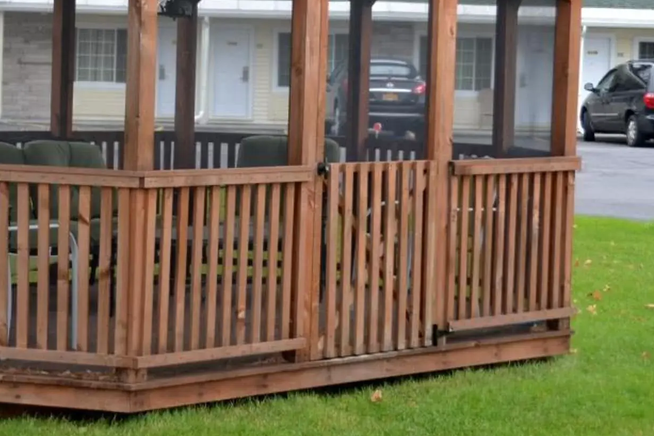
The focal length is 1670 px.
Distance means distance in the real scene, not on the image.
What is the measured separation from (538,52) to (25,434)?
3.83 m

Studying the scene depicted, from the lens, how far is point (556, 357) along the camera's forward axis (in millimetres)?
9777

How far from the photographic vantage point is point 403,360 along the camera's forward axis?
8.92 meters

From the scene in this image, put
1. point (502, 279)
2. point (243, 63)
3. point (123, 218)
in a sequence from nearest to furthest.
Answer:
point (123, 218), point (502, 279), point (243, 63)

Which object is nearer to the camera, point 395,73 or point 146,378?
point 146,378

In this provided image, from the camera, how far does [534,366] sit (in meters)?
9.55

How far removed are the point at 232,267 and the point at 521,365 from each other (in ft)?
6.85

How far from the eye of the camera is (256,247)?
8063 millimetres

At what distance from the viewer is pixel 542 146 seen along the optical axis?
9.66 meters

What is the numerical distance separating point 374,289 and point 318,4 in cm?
153

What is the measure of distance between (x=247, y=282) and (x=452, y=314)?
1177 millimetres

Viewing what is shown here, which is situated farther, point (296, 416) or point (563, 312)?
point (563, 312)

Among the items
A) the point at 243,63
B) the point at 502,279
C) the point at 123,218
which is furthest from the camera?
the point at 243,63

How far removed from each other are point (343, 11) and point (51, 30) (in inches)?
81.0

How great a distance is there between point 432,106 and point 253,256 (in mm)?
1322

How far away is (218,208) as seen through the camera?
7933 mm

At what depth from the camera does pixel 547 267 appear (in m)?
9.62

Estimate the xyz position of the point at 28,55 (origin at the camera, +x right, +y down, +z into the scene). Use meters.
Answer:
(-1.92, -1.05, 10.62)

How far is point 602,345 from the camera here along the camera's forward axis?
406 inches

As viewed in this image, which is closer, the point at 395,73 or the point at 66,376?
the point at 66,376

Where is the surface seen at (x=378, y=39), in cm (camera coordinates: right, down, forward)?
(31, -109, 1020)

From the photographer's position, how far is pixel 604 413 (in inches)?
336

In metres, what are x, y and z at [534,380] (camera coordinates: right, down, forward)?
(1.11, 0.87, 9.18)
